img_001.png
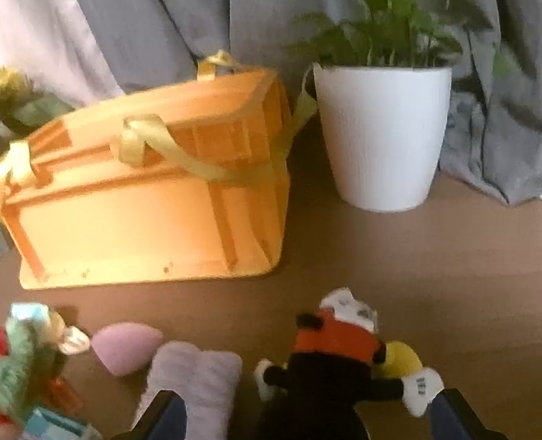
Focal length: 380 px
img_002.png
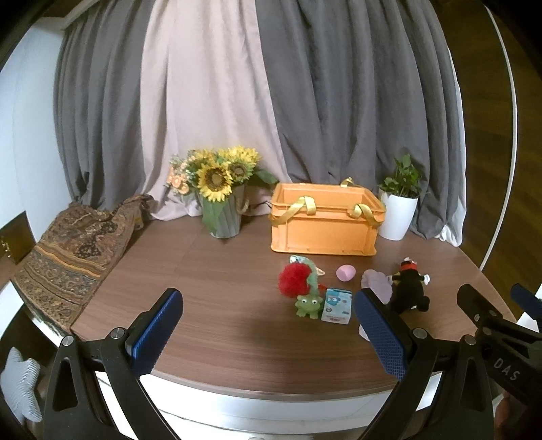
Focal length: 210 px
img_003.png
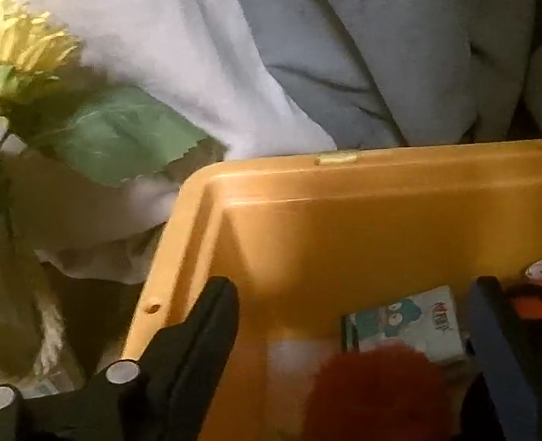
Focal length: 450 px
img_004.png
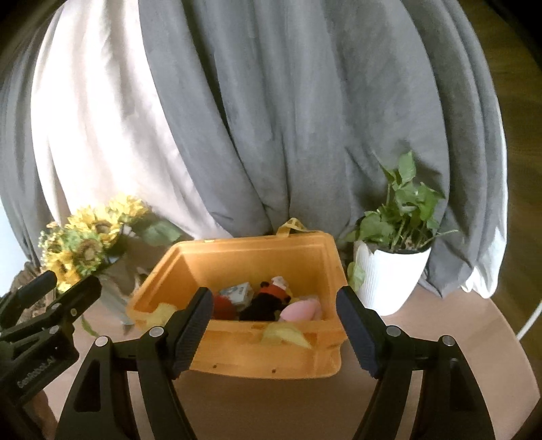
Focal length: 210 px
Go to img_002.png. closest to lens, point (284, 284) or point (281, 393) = point (281, 393)
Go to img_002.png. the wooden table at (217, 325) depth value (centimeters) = 35
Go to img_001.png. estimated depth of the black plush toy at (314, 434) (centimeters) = 15
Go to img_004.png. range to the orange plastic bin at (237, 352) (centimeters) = 24
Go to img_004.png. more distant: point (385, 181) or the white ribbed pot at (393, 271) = point (385, 181)
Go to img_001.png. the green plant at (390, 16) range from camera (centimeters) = 29
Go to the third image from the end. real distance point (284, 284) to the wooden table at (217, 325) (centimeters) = 15
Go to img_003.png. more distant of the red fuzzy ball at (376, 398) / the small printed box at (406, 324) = small printed box
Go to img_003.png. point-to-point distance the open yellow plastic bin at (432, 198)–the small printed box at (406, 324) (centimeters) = 8
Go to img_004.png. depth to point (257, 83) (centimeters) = 29
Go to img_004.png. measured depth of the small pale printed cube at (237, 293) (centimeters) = 36
